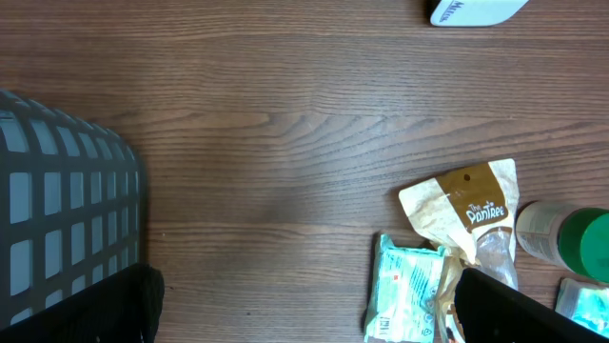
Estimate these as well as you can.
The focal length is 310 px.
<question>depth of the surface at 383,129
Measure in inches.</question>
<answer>13.8 inches</answer>
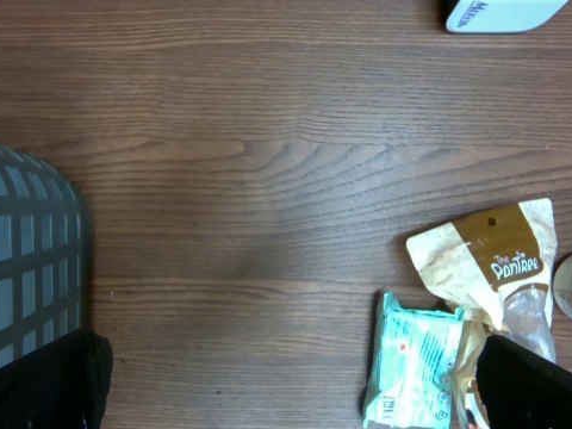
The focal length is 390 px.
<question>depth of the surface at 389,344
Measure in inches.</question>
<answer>12.9 inches</answer>
